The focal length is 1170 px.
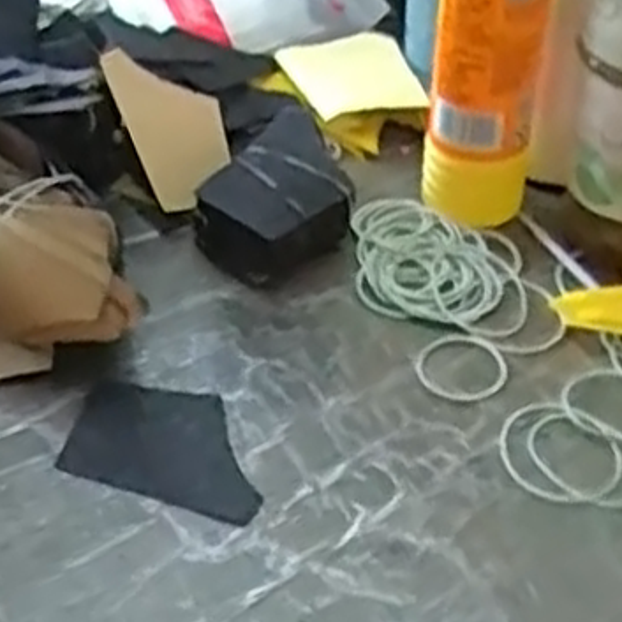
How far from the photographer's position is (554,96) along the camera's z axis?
0.592m

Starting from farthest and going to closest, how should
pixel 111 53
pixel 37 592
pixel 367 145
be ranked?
pixel 367 145, pixel 111 53, pixel 37 592

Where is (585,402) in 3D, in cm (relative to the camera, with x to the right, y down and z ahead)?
(12.4, 4.1, 53.5)

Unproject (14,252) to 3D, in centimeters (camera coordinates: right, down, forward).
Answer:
(-12.8, -2.5, 49.9)

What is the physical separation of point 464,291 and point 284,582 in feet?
0.612

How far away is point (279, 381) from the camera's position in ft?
1.785

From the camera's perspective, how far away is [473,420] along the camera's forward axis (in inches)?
20.66

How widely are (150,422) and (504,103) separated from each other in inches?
8.97

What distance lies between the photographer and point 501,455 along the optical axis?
51.1 cm

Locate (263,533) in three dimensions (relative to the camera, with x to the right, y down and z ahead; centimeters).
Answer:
(-2.0, 9.1, 48.2)

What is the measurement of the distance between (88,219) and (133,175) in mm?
161

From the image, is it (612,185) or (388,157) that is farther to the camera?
(388,157)

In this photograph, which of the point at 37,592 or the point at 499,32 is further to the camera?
the point at 499,32

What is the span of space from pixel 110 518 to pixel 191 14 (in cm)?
36.4

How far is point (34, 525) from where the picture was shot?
48.6 centimetres

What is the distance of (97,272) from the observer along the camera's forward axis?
50.6 centimetres

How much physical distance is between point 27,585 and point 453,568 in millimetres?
170

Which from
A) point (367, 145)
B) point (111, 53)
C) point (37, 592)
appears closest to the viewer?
point (37, 592)

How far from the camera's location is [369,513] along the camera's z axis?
491mm

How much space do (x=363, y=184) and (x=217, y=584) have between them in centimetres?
25.9

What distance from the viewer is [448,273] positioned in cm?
58.7

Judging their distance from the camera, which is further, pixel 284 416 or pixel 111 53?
pixel 111 53

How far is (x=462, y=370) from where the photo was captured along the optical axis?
0.546 m
